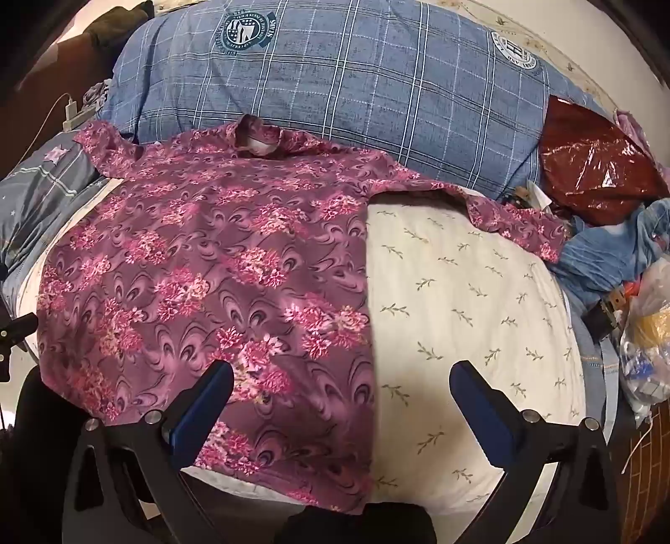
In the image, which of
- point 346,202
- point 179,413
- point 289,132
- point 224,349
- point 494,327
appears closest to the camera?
point 179,413

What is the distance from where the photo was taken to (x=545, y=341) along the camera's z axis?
0.812 ft

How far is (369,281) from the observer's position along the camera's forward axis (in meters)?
0.261

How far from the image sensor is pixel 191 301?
20.8 cm

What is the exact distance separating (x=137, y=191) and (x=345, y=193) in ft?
1.061

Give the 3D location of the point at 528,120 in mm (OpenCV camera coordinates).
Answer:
(431, -372, 378)

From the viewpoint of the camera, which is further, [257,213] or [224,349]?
[257,213]

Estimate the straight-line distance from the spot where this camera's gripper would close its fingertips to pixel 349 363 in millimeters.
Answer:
63

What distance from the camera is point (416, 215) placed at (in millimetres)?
353

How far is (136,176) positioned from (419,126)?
1.777ft

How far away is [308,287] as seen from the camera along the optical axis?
0.227m

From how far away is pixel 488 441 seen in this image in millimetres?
65

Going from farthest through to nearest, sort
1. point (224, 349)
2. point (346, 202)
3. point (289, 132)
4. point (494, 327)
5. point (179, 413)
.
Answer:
point (289, 132)
point (346, 202)
point (494, 327)
point (224, 349)
point (179, 413)

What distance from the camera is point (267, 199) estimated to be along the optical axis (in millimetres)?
310

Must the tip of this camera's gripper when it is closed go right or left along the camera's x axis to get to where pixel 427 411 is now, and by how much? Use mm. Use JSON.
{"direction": "right", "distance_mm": 73}

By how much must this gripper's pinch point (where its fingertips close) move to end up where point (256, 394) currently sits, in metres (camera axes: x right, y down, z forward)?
(-0.062, 0.045, 0.042)

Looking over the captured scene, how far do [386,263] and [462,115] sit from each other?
40.7 cm

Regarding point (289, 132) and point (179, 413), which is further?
point (289, 132)

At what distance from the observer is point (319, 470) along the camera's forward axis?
153mm

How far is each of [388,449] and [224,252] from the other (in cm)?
23.4

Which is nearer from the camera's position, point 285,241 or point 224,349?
point 224,349

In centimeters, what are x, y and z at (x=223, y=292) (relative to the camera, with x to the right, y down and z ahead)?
(-10.3, 0.8, 21.5)

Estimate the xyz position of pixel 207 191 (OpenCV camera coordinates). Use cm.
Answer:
(-17.9, -12.6, 30.6)

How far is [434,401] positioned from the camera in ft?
0.639

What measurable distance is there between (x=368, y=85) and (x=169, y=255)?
1.449 feet

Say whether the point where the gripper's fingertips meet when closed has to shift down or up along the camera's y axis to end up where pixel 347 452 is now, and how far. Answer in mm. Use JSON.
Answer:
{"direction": "down", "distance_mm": 87}

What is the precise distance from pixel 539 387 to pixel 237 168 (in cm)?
52.1
